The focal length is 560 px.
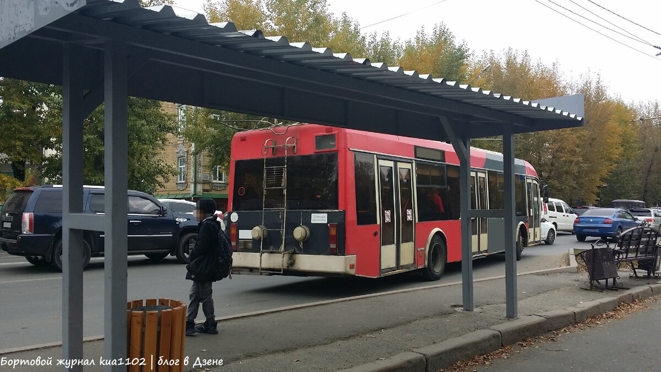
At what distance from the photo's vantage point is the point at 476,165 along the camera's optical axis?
14.5 m

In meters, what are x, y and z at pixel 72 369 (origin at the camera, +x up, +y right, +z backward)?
(-1.48, -2.09, -4.52)

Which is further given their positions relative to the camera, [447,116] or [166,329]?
[447,116]

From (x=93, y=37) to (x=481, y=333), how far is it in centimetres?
553

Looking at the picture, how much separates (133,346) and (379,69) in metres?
3.37

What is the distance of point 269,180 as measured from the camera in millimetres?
10734

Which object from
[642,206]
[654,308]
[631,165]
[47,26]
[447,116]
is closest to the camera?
[47,26]

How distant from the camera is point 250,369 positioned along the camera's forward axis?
5.52 metres

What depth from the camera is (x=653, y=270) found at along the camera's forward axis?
12.6 metres

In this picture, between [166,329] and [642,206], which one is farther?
[642,206]

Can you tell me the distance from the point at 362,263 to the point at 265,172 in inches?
100

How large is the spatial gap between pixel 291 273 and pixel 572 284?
19.6ft

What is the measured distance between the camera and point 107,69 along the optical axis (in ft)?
13.4

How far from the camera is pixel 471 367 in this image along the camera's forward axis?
631 cm

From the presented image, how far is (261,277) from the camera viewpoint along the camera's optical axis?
13.6 m

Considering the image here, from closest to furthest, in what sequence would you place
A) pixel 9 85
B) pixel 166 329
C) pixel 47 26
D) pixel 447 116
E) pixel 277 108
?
pixel 47 26 → pixel 166 329 → pixel 277 108 → pixel 447 116 → pixel 9 85

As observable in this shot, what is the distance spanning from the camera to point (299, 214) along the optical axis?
1027cm

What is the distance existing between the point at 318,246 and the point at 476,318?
10.3 feet

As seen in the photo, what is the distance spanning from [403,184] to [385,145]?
99 centimetres

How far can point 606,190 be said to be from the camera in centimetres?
5491

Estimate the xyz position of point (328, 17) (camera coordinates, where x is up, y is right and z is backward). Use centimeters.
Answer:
(865, -10, -2866)

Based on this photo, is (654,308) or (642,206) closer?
(654,308)

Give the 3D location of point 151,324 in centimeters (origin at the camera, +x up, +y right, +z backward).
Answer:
(-108, -140, -435)
